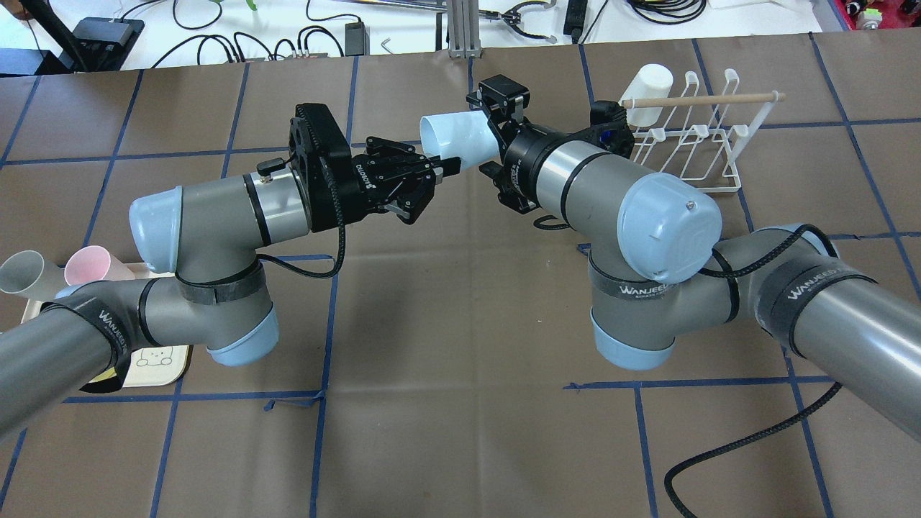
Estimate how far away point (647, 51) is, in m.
1.052
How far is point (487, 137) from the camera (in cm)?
60.4
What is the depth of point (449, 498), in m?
0.722
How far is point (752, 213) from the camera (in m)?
0.886
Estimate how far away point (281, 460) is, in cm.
76.0
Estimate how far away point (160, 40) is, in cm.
126.7
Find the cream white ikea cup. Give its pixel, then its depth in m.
(652, 80), 0.817 m
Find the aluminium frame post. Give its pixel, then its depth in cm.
(465, 43), 103.6 cm
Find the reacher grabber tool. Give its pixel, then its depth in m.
(511, 14), 1.210 m
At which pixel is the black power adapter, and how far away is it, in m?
(575, 14), 1.191 m
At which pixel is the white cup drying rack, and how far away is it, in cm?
(727, 152), 92.3 cm
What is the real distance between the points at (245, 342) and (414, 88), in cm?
69.4
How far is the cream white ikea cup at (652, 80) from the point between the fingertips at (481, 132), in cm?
37.2
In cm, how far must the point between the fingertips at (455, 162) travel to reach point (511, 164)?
11.1
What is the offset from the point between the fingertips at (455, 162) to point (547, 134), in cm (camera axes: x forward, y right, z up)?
-11.0, 9.0, 0.6
